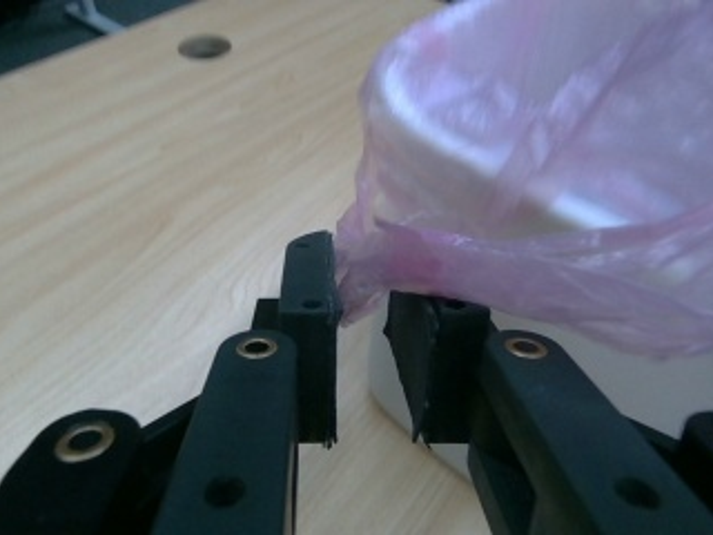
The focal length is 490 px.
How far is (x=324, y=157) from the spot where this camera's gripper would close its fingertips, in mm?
251

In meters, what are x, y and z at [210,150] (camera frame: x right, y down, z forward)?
(-0.106, -0.085, 0.344)

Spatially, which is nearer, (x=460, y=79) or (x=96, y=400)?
(x=460, y=79)

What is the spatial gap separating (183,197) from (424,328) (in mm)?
263

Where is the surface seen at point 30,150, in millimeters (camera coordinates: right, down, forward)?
(-234, -84, 329)

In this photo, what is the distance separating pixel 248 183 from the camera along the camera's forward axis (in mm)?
323

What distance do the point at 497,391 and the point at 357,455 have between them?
158mm

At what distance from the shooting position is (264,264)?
0.279 meters

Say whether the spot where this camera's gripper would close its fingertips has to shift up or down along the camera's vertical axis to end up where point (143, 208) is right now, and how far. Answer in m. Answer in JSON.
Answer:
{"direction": "up", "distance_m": 0.040}

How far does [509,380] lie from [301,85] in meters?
0.386

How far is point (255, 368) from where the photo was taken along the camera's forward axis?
0.223 ft

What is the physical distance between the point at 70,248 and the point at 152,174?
77 millimetres

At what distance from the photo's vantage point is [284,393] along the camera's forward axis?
2.48 inches

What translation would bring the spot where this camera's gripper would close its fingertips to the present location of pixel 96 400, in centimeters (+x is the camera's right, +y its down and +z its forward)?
(-12.4, 6.0, 10.6)

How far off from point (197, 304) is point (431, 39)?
18.2 cm

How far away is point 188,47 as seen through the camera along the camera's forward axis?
439 millimetres

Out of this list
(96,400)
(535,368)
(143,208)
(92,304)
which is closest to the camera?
(535,368)

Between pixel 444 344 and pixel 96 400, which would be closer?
pixel 444 344

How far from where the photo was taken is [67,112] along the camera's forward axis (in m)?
0.362

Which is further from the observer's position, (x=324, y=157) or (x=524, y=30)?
(x=324, y=157)

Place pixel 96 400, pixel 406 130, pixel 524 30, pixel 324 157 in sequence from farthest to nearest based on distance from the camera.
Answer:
pixel 324 157
pixel 96 400
pixel 524 30
pixel 406 130

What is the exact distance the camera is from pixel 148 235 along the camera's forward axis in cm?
28.6

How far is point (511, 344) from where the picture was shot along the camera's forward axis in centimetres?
7.8

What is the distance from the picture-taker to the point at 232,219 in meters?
0.300

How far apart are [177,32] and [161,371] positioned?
0.368 m

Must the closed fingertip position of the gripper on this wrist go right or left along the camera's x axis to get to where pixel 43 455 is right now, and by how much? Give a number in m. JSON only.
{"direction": "left", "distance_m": 0.038}

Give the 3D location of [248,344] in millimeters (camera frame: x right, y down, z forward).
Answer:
(-17, 12, 73)
